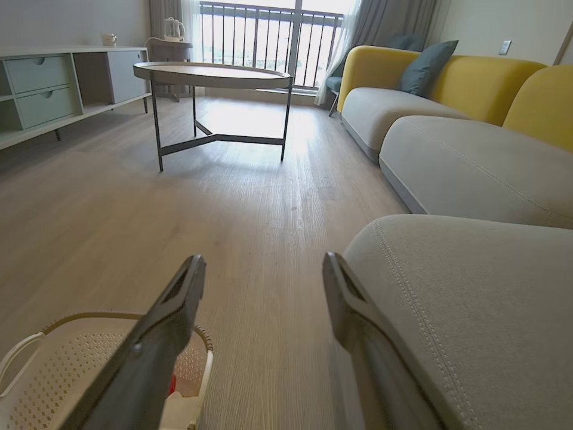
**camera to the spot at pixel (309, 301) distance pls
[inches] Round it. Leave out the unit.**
32

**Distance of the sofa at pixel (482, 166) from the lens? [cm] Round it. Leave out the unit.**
90

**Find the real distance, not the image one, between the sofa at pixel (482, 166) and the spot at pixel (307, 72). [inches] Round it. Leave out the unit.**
133

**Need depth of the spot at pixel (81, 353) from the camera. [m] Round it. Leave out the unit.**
0.49

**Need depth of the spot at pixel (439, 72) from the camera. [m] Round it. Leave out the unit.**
2.30

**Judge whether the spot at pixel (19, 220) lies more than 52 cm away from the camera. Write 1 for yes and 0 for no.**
1

